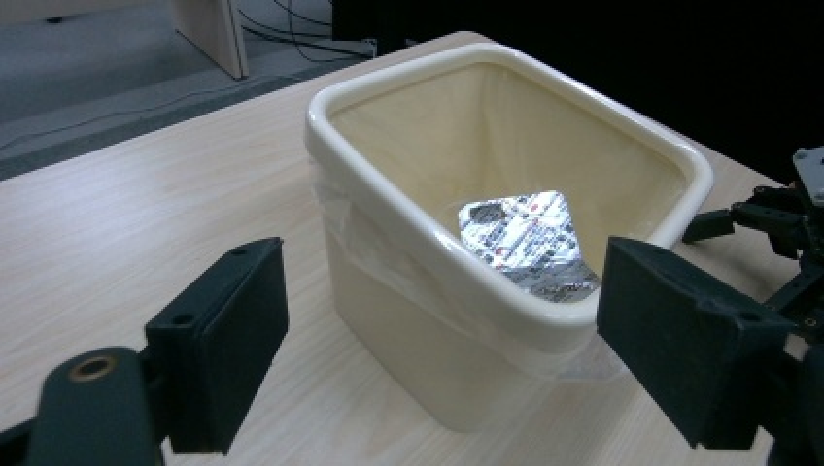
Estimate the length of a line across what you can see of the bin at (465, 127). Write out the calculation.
True span ≈ 20.4 cm
Edge pixels: (365, 345), (563, 76)
Span in the image = √((563 - 365)² + (345 - 76)²) = 334 px
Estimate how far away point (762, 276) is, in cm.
36.4
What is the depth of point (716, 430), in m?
0.066
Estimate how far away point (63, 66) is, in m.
1.587
